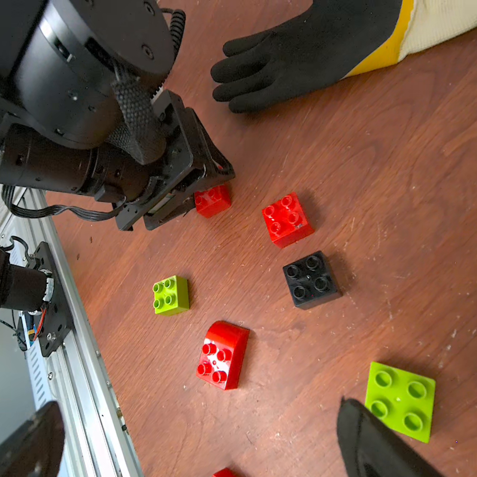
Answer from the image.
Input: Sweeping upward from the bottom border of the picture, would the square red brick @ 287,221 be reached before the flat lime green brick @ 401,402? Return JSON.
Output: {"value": "no"}
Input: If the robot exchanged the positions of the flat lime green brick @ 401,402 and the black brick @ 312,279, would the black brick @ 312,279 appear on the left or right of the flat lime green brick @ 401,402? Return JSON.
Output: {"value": "right"}
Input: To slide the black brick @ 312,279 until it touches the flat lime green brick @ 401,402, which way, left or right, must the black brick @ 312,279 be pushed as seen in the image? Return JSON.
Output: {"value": "right"}
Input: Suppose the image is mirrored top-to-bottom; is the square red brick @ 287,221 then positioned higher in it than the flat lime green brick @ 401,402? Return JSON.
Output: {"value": "no"}
